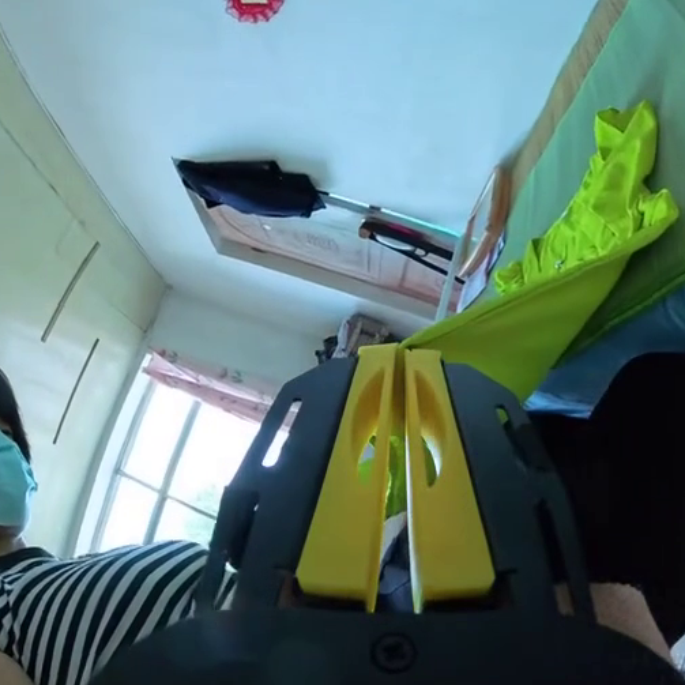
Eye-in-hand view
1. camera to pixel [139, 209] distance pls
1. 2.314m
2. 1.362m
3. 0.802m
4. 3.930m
4. 3.930m
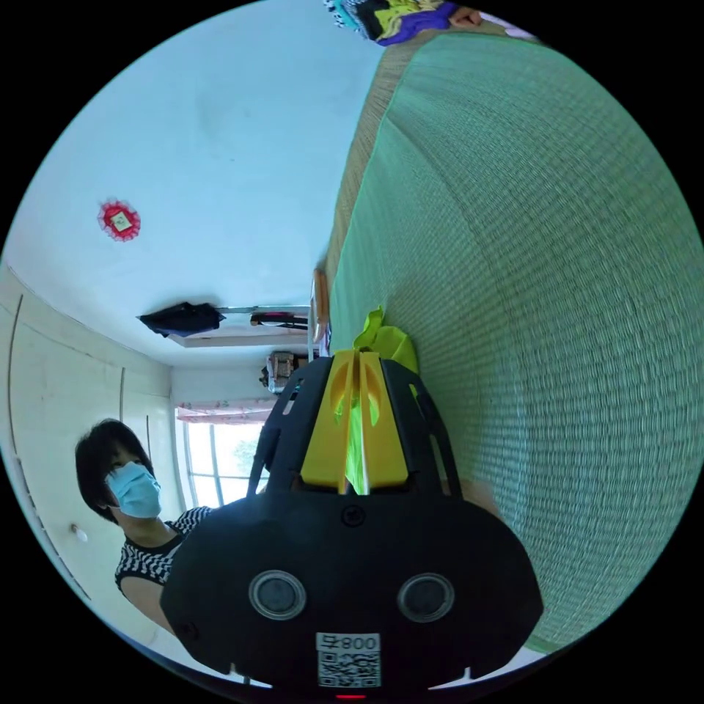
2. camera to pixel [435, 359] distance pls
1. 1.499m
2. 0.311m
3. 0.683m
2. 0.311m
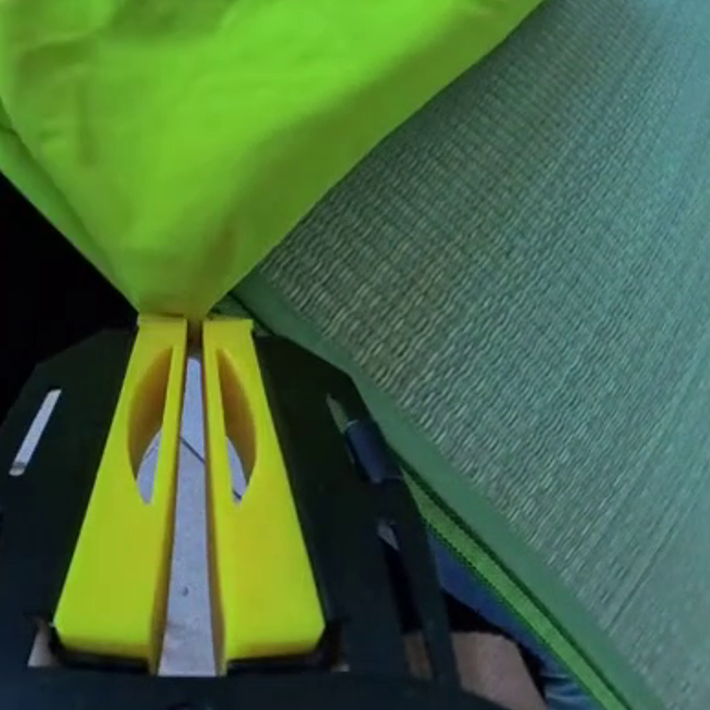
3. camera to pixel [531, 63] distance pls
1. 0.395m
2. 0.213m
1. 0.395m
